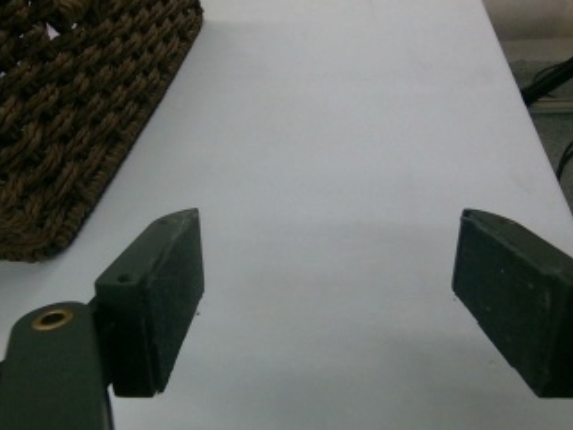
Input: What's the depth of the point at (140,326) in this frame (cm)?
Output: Depth: 6.9 centimeters.
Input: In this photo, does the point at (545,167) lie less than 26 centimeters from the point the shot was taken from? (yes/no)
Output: yes
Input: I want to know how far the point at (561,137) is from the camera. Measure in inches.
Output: 40.4 inches.
